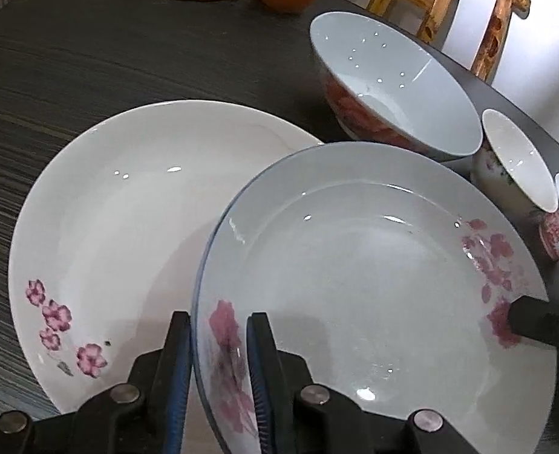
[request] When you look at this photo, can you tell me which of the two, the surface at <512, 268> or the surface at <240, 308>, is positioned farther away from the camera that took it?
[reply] That's the surface at <512, 268>.
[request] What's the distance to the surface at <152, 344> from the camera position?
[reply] The depth is 0.140 m.
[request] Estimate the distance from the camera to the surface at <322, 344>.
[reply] The depth is 0.141 m.
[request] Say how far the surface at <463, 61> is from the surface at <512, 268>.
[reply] Roughly 0.635 m.
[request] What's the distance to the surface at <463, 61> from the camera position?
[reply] Close to 0.629 m.
